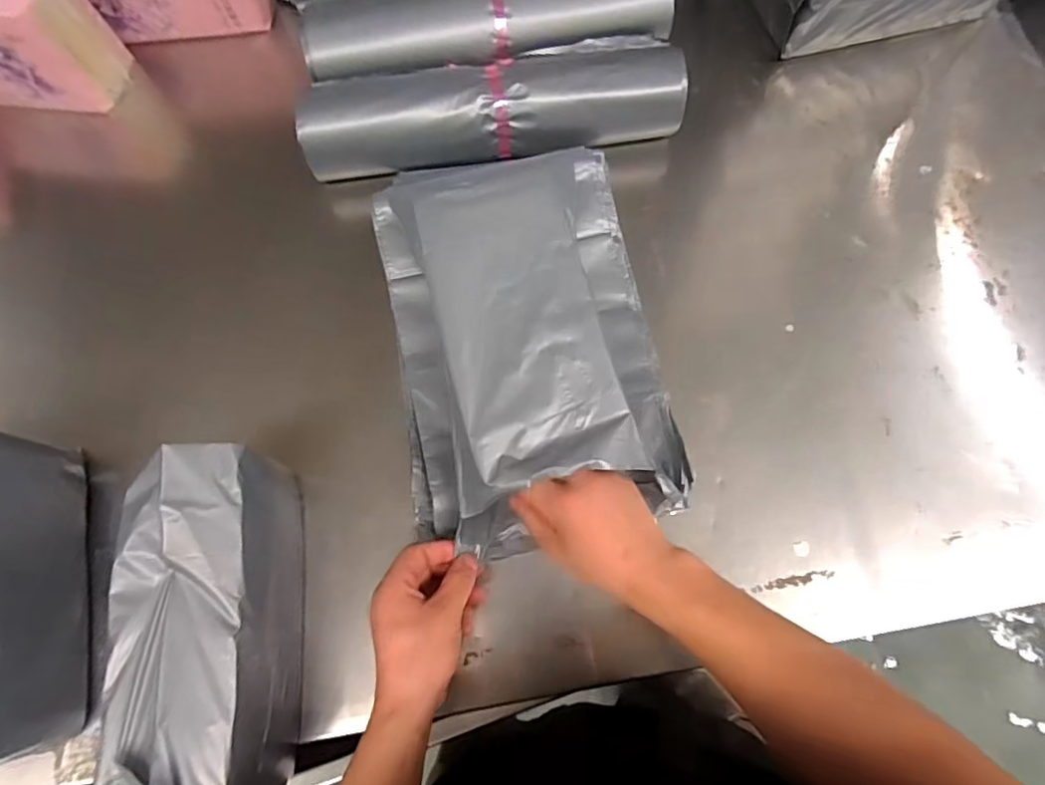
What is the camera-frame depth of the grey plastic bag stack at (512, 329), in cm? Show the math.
Edges: (470, 167), (528, 552)
Physical span across the line of sight ~ 35.3 cm
Apparent span = sqrt((528 - 470)**2 + (552 - 167)**2) = 389 px
Focal length ~ 580 px
Depth = focal length * physical span / apparent span = 580 * 35.3 / 389 = 52.6 cm
